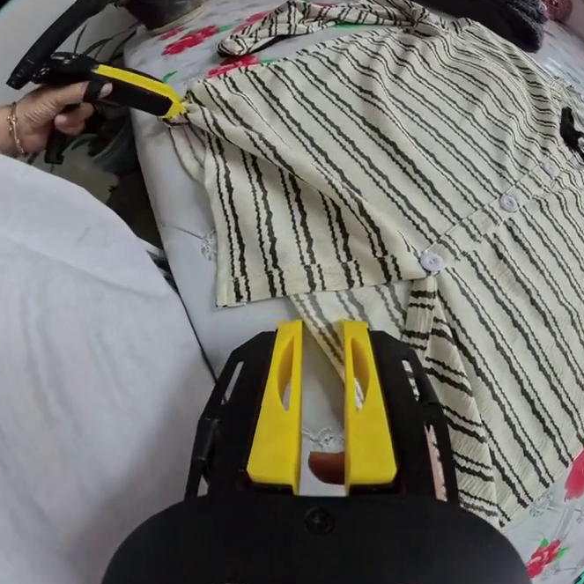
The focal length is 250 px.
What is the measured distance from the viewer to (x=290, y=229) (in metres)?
0.19

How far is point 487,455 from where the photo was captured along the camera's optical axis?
0.12 meters

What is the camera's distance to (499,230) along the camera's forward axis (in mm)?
165

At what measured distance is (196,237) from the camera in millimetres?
218

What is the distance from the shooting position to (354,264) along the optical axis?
7.05 inches

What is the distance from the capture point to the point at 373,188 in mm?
194

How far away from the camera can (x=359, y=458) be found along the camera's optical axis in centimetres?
5.5

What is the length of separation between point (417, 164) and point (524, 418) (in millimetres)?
236

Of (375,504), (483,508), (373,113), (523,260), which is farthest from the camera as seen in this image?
(373,113)

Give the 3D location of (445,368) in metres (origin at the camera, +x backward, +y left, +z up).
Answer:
(-0.148, -0.109, -0.051)

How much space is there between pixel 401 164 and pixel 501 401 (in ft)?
0.71

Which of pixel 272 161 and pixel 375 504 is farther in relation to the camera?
pixel 272 161

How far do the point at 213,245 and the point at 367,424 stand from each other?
0.19 meters

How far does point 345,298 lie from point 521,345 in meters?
0.15

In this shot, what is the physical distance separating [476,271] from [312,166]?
0.16m

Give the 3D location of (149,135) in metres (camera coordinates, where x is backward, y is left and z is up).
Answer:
(-0.272, 0.193, 0.216)

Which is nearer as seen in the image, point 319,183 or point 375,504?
point 375,504

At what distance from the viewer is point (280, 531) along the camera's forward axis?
35 millimetres

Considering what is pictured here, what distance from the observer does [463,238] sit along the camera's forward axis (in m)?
0.17

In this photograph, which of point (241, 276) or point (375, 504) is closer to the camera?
point (375, 504)

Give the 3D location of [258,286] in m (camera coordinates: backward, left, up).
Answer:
(-0.191, 0.026, 0.004)

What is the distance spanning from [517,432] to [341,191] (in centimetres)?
24.0

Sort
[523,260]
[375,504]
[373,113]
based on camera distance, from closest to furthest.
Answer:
[375,504] → [523,260] → [373,113]
